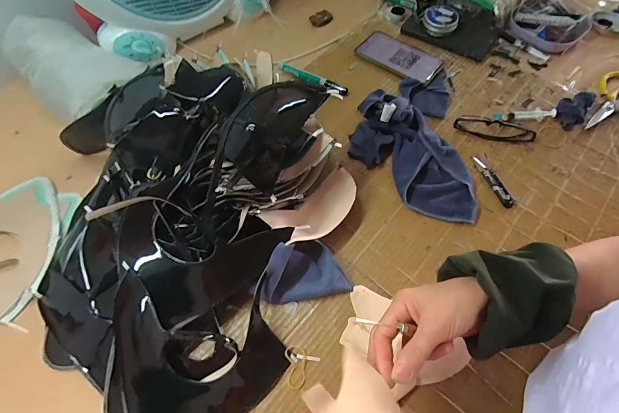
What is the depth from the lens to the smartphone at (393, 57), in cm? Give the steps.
Edges: (363, 41), (436, 74)
True span across the view ≈ 15.5 cm
Span in the image = √((436 - 363)² + (74 - 41)²) = 80 px
Focal length ≈ 330 px
Depth = focal length × true span / span in the image = 330 × 15.5 / 80 = 63.9 cm
